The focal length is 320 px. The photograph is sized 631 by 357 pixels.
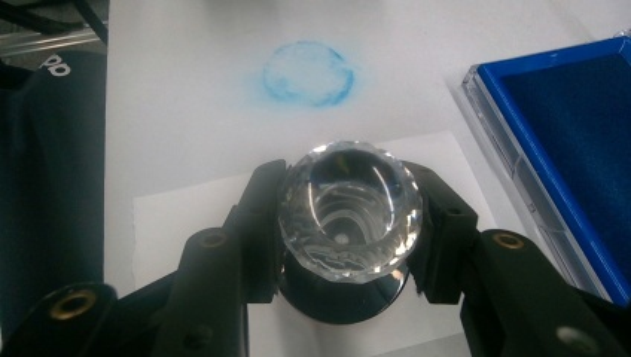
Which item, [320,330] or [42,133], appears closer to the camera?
[320,330]

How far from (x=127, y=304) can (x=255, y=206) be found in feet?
0.109

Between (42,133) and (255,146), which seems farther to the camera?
(42,133)

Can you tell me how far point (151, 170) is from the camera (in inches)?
5.91

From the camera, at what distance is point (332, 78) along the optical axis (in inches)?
6.79

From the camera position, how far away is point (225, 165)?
15.1cm

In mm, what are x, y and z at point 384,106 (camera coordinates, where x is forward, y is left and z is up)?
(165, -36, 37)

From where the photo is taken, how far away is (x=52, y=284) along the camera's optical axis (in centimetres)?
13.9

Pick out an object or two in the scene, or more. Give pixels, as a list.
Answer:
- clear faceted knob (346, 207)

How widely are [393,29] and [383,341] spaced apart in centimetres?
16.4

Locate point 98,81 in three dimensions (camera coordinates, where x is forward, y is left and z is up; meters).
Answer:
(0.211, 0.142, 0.064)

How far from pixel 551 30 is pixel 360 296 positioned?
7.78 inches

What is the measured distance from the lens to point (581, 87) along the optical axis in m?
0.153

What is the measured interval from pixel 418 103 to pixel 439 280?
0.110 m

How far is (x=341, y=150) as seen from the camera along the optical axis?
8.7cm

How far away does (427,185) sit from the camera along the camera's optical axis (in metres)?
0.088

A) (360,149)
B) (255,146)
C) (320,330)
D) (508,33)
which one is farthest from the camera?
(508,33)

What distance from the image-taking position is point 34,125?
19.2 centimetres
